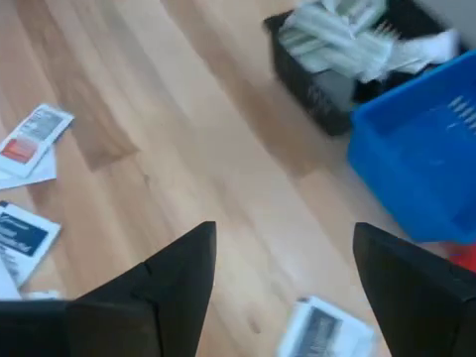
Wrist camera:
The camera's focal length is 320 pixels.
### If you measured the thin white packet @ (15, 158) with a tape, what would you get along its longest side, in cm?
Roughly 6.1 centimetres

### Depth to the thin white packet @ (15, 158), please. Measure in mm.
Roughly 242 millimetres

